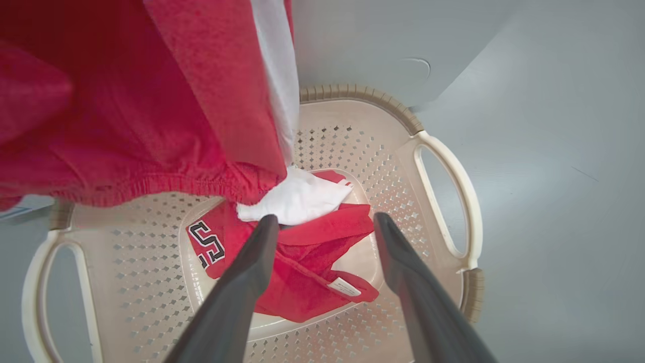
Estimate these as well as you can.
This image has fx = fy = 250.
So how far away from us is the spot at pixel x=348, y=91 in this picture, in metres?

Looks like 0.157 metres.

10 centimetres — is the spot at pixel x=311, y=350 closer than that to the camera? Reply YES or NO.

NO

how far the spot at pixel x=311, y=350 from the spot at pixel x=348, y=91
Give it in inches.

Estimated: 8.1 inches.

